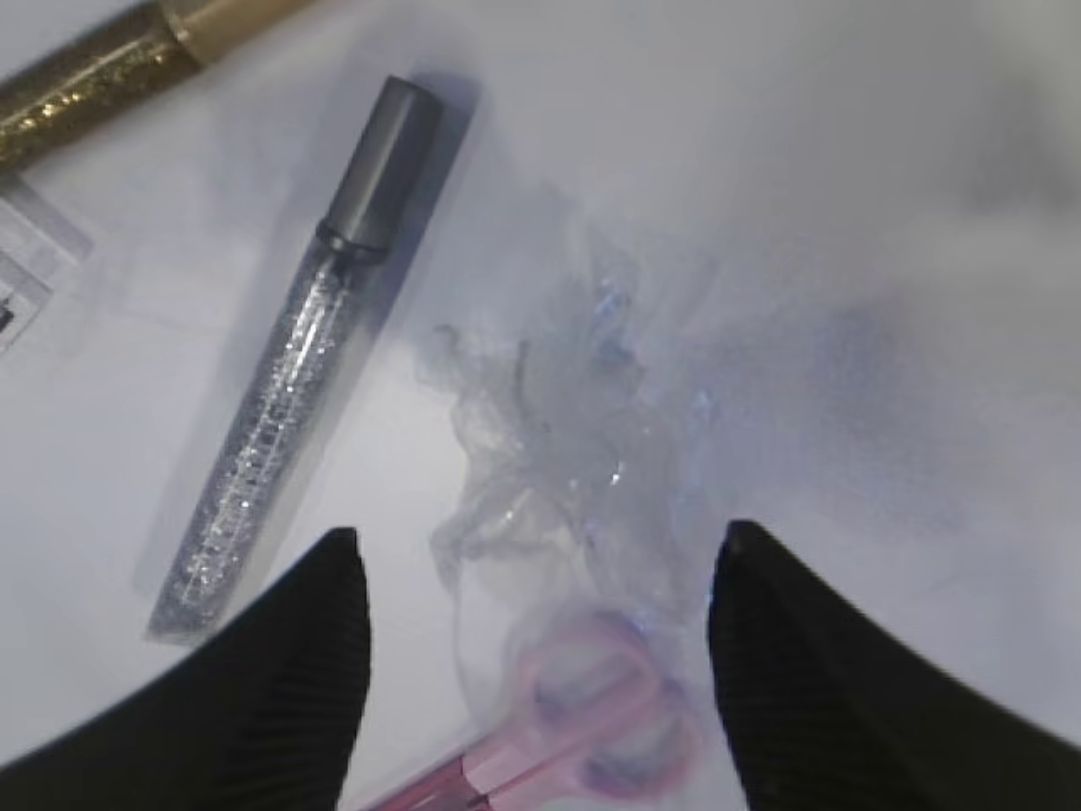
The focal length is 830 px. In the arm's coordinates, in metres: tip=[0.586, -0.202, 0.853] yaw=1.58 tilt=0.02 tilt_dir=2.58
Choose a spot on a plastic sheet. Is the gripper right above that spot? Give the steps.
Plastic sheet: pixel (566, 438)
Spot straight below the gripper: (527, 382)
Offset right in the picture ≈ 0.008 m
Offset up in the picture ≈ -0.013 m
Picture right, in the arm's axes = (cos(yaw), sin(yaw)) = (cos(1.58), sin(1.58)) = (-0.009, 1.000)
Picture up, in the arm's axes = (-sin(yaw), cos(yaw)) = (-1.000, -0.009)
Move = offset right * picture right + offset up * picture up = 0.008 * (-0.009, 1.000) + (-0.013) * (-1.000, -0.009) = (0.013, 0.008) m
New position = tip + move = (0.586, -0.202) + (0.013, 0.008) = (0.599, -0.194) m
Distance to move = sqrt(0.013^2 + 0.008^2) = 0.015 m
Lined up (within 0.02 m)? 0.015 < 0.02, so yes
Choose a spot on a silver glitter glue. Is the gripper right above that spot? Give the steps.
Silver glitter glue: pixel (296, 379)
Spot straight below the gripper: (527, 382)
Offset right in the picture ≈ -0.046 m
Offset up in the picture ≈ 0.005 m
Picture right, in the arm's axes = (cos(yaw), sin(yaw)) = (cos(1.58), sin(1.58)) = (-0.009, 1.000)
Picture up, in the arm's axes = (-sin(yaw), cos(yaw)) = (-1.000, -0.009)
Move = offset right * picture right + offset up * picture up = -0.046 * (-0.009, 1.000) + 0.005 * (-1.000, -0.009) = (-0.005, -0.046) m
New position = tip + move = (0.586, -0.202) + (-0.005, -0.046) = (0.581, -0.248) m
Distance to move = sqrt((-0.005)^2 + (-0.046)^2) = 0.046 m
Lined up (within 0.02 m)? 0.046 >= 0.02, so no
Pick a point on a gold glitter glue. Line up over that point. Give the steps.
Gold glitter glue: pixel (119, 59)
Spot straight below the gripper: (527, 382)
Offset right in the picture ≈ -0.070 m
Offset up in the picture ≈ 0.064 m
Picture right, in the arm's axes = (cos(yaw), sin(yaw)) = (cos(1.58), sin(1.58)) = (-0.009, 1.000)
Picture up, in the arm's axes = (-sin(yaw), cos(yaw)) = (-1.000, -0.009)
Move = offset right * picture right + offset up * picture up = -0.070 * (-0.009, 1.000) + 0.064 * (-1.000, -0.009) = (-0.063, -0.071) m
New position = tip + move = (0.586, -0.202) + (-0.063, -0.071) = (0.523, -0.273) m
Distance to move = sqrt((-0.063)^2 + (-0.071)^2) = 0.095 m
Lined up before moving (within 0.02 m)? 0.095 >= 0.02, so no
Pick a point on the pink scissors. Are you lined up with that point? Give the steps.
Pink scissors: pixel (590, 735)
Spot straight below the gripper: (527, 382)
Offset right in the picture ≈ 0.014 m
Offset up in the picture ≈ -0.087 m
Picture right, in the arm's axes = (cos(yaw), sin(yaw)) = (cos(1.58), sin(1.58)) = (-0.009, 1.000)
Picture up, in the arm's axes = (-sin(yaw), cos(yaw)) = (-1.000, -0.009)
Move = offset right * picture right + offset up * picture up = 0.014 * (-0.009, 1.000) + (-0.087) * (-1.000, -0.009) = (0.087, 0.015) m
New position = tip + move = (0.586, -0.202) + (0.087, 0.015) = (0.673, -0.187) m
Distance to move = sqrt(0.087^2 + 0.015^2) = 0.088 m
Lined up (within 0.02 m)? 0.088 >= 0.02, so no
